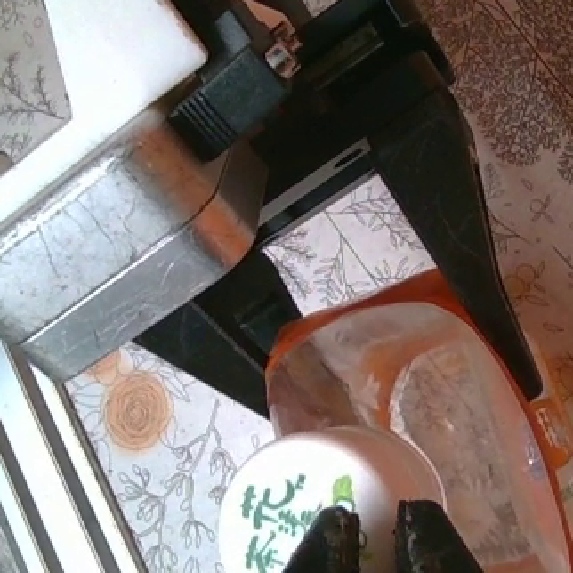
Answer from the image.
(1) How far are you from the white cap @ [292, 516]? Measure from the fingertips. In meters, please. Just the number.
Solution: 0.013
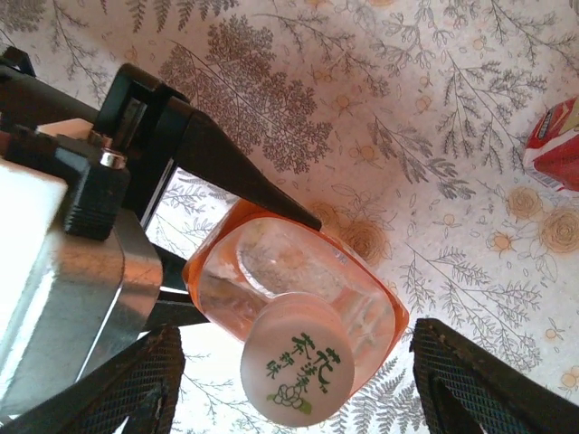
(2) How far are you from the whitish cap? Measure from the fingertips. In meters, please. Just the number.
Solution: 0.007
